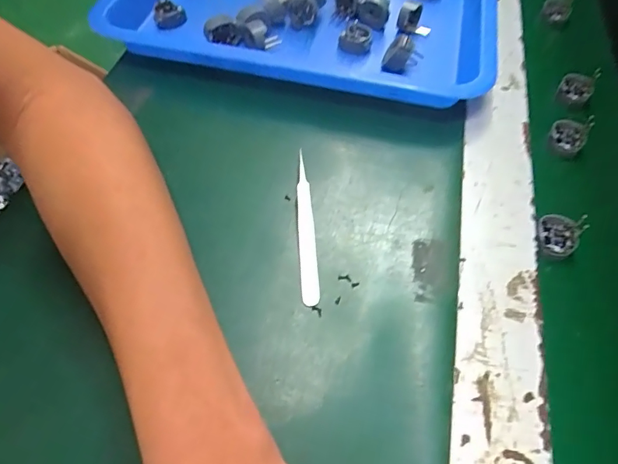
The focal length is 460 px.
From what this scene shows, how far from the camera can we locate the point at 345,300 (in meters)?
0.267

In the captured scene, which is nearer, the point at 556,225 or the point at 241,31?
the point at 556,225

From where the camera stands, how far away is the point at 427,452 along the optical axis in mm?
215

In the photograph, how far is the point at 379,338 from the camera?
25.3 centimetres

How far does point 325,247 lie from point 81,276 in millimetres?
139

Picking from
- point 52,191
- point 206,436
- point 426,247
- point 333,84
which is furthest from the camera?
point 333,84

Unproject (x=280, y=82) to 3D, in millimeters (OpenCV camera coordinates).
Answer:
(-24, -123, 377)

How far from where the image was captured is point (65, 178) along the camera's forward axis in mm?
237

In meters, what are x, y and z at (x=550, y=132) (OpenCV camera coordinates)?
(0.187, -0.077, 0.356)

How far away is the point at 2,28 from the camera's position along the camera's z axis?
251mm

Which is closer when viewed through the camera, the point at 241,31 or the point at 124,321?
the point at 124,321

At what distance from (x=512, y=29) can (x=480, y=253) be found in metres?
0.260

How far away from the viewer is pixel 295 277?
0.902 ft

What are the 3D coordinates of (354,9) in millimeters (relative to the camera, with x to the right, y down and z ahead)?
(43, -207, 424)

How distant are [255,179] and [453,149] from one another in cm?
14.6

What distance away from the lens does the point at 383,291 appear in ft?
0.881

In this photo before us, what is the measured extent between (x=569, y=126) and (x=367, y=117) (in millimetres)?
155

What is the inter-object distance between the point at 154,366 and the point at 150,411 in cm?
1.8

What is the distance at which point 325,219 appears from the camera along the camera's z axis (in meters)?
0.302

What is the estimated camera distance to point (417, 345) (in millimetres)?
249

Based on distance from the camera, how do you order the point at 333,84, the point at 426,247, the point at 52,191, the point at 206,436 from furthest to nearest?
the point at 333,84
the point at 426,247
the point at 52,191
the point at 206,436

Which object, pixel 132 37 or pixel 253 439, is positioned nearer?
pixel 253 439

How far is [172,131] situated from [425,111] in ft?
0.659
